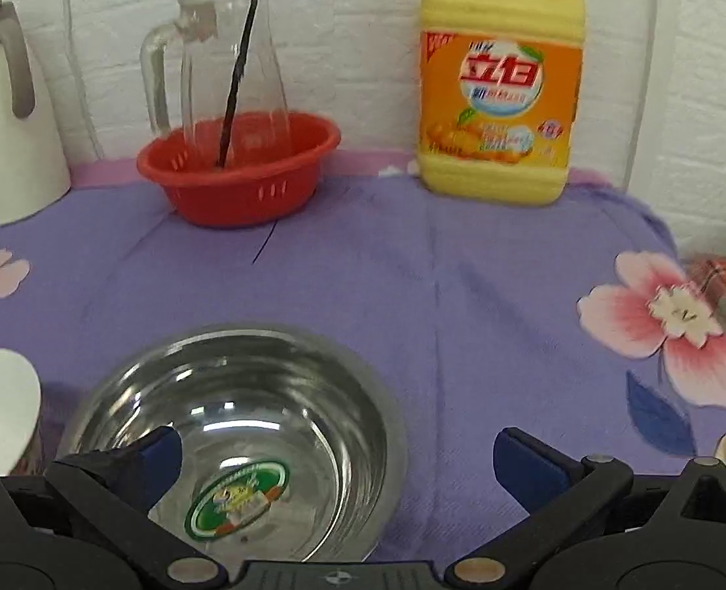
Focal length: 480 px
[INFO] the steel bowl seen at <236, 401> depth: 21.9 cm.
[INFO] the spot at pixel <27, 342> depth estimate: 29.1 cm.
[INFO] the spot at pixel <368, 450> camera depth: 18.4 cm.
